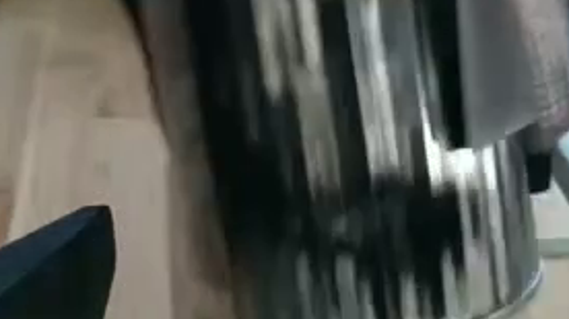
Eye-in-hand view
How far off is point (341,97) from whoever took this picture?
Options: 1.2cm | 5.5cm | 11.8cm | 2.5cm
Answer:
11.8cm
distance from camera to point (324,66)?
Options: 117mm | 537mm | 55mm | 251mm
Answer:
117mm
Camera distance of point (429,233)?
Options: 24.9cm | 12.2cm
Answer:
12.2cm
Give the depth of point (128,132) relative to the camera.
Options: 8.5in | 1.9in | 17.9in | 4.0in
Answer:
17.9in
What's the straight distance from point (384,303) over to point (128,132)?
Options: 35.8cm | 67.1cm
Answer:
35.8cm
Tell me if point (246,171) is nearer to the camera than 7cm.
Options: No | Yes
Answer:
No
